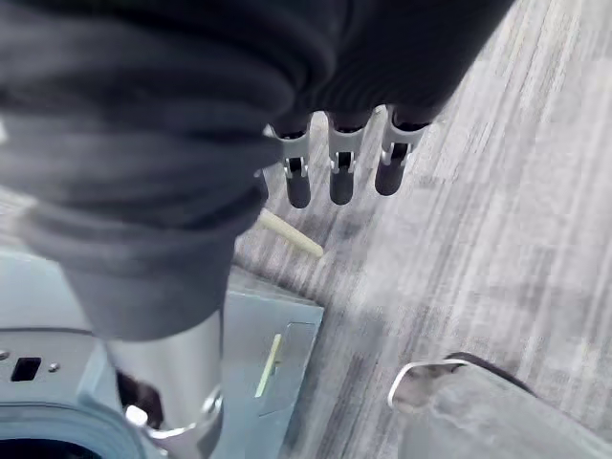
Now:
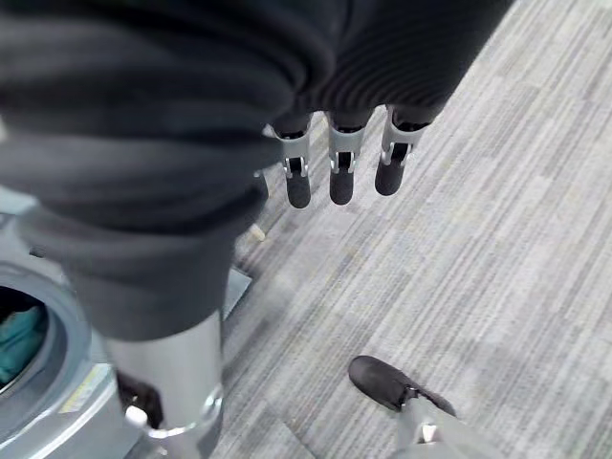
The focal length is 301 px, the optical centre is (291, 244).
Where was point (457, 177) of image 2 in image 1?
[565, 98]
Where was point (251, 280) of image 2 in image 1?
[323, 310]
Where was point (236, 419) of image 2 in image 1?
out of view
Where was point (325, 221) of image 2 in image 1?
[394, 210]
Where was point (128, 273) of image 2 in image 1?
on the gripper
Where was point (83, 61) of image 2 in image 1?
on the gripper
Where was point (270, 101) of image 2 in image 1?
on the gripper
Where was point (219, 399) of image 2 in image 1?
on the gripper
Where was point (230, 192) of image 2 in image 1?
on the gripper
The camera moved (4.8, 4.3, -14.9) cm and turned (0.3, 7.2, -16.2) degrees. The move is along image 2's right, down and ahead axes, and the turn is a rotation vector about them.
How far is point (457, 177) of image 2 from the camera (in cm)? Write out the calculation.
In image 1: (565, 98)
Lens distortion: small
With the camera's turn undone = (565, 98) rotated by (-0.3, -7.2, 16.2) degrees = (528, 183)
Disparity in x = 528 - 457 = 71 px
Pixels from centre = 528 - 291 = 237 px
Depth = (focal length * move right - pixels from centre * move ahead) / disparity = (301 * 4.8 - 237 * (-14.9)) / 71 = (1444.8 - (-3531.3)) / 71 = 4976.1 / 71 = 70.1 cm
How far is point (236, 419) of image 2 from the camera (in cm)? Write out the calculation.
In image 1: out of view, so can't triangulate
Depth by eye ≈ 62.6 cm
